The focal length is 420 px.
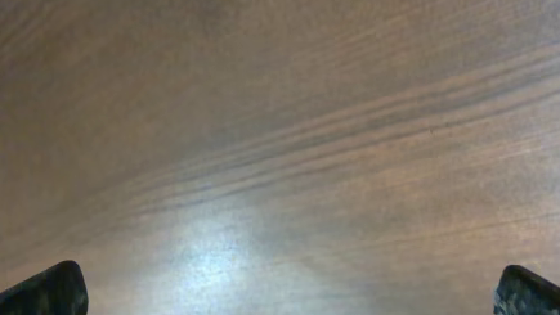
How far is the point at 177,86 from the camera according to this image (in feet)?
0.954

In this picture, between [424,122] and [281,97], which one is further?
[281,97]

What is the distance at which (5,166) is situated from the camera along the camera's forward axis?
406 millimetres

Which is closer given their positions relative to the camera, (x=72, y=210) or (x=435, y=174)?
(x=435, y=174)

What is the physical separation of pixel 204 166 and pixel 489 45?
20.7 cm

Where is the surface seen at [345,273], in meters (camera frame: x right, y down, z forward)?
(0.050, 0.087, 0.317)

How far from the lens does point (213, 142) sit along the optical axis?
30.2 centimetres

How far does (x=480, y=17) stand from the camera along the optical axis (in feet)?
0.670

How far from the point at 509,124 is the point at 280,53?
136 millimetres

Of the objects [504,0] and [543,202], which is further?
[543,202]

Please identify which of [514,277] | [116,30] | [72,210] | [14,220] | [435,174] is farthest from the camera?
[14,220]

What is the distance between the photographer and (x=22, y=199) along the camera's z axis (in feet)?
1.386

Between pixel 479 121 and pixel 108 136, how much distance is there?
0.271 meters

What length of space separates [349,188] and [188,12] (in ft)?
0.506

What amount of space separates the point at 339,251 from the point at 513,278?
0.225 m

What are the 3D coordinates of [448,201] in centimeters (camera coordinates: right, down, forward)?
(10.5, 2.7, 25.9)

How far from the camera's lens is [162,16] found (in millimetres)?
269

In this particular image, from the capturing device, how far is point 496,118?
0.225m

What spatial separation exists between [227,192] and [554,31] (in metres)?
0.230

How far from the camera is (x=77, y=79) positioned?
1.051 ft

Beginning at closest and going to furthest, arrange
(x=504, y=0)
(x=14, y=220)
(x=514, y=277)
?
(x=514, y=277)
(x=504, y=0)
(x=14, y=220)

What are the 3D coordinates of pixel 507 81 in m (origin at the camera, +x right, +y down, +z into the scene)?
(0.120, -0.040, 0.214)

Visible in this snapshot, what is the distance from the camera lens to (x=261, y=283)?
0.355m
